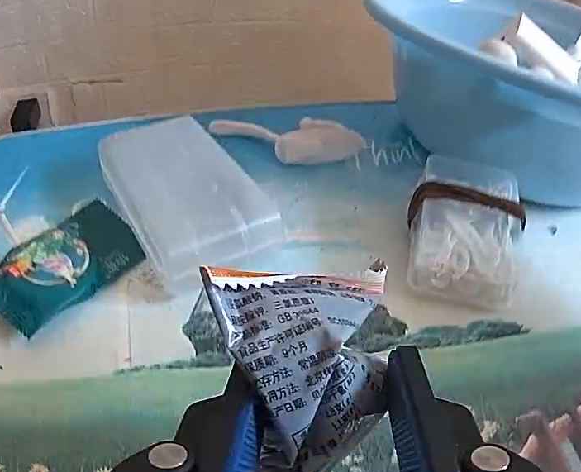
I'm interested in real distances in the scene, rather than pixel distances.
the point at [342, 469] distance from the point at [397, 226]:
5.6 in
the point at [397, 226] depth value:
10.6 in
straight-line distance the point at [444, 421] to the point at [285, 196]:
8.3 in
